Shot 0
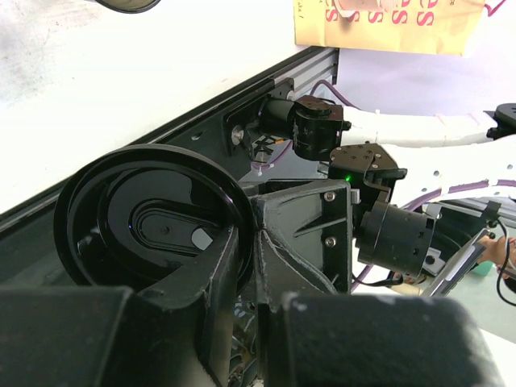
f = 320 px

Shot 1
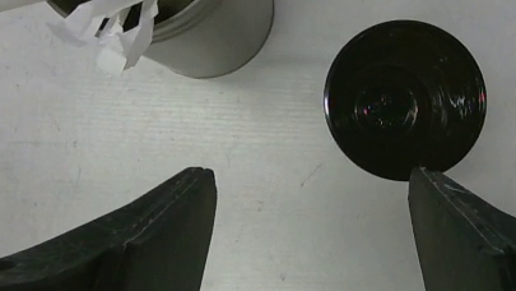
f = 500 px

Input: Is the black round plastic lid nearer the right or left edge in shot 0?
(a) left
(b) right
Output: a
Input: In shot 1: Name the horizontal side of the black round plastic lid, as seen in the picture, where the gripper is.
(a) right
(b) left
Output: b
